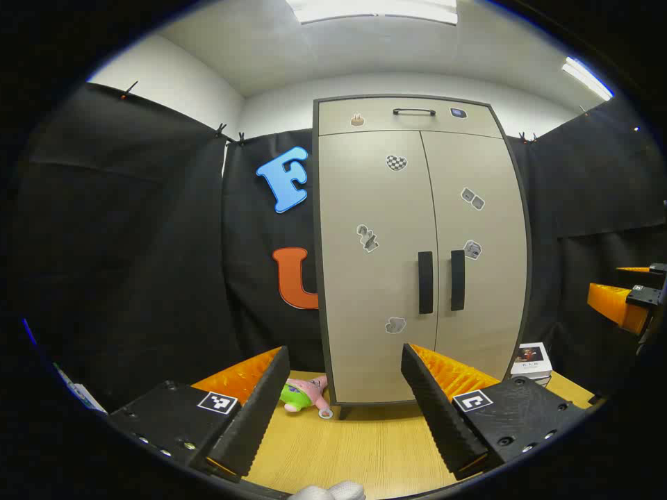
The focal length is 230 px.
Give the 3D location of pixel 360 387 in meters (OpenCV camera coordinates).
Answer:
(0.067, 0.423, 0.494)

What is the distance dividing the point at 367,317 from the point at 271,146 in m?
1.03

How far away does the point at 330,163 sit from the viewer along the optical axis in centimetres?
48.7

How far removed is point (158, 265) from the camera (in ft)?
2.09

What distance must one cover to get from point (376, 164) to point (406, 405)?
0.89 meters

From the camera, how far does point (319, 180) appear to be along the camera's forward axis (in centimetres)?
49.0

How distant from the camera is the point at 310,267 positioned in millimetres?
993

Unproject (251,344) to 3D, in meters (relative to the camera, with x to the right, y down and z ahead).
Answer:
(-0.432, 0.553, 1.005)

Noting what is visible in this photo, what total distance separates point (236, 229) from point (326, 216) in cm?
69.6

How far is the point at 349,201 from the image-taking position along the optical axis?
0.48 meters

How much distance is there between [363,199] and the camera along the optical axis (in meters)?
0.47

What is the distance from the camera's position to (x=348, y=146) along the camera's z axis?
0.48m

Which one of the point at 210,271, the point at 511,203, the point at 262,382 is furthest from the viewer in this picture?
the point at 210,271

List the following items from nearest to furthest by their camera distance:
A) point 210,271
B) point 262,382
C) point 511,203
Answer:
point 262,382
point 511,203
point 210,271

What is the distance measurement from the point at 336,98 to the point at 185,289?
92.2 centimetres

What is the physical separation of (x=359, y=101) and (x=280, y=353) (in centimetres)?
65.5

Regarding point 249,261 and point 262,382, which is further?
point 249,261

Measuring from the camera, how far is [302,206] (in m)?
1.00

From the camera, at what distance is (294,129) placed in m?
1.06

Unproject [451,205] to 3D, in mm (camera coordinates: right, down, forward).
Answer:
(261, -114, 438)

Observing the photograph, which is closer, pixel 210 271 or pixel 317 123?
pixel 317 123

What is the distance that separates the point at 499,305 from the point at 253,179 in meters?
1.14

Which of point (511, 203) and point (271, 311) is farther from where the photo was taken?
point (271, 311)
